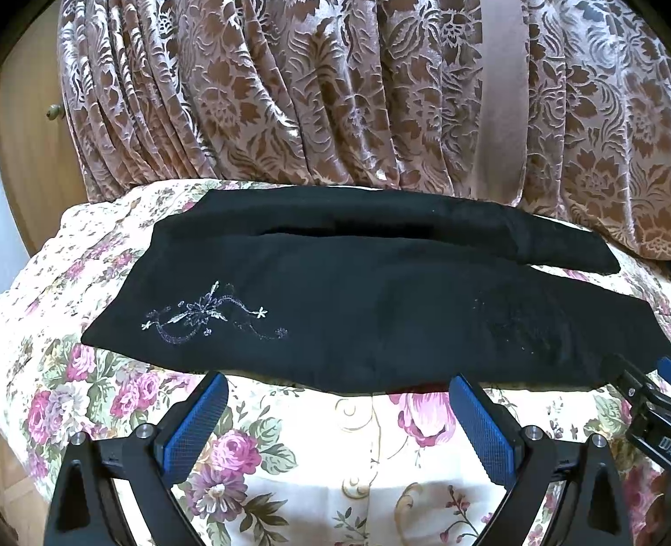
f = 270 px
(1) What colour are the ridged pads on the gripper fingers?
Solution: Blue
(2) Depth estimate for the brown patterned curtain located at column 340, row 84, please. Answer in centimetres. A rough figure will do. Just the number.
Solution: 39
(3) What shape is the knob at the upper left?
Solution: The knob is small and rounded.
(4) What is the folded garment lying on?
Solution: It is lying on a light fabric printed with flowers and leaves, like a bedspread.
